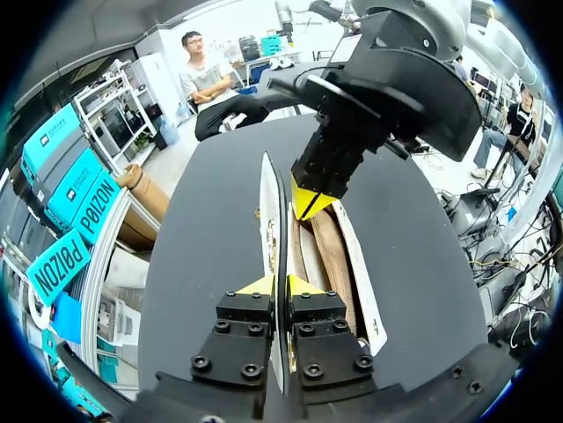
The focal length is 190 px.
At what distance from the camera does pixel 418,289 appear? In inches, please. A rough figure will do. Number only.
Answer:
9
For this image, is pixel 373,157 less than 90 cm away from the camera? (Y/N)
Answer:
Y
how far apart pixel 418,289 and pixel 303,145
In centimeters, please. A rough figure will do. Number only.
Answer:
46
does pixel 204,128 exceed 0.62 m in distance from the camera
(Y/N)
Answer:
Y
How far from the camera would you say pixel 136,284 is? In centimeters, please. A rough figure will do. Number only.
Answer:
93
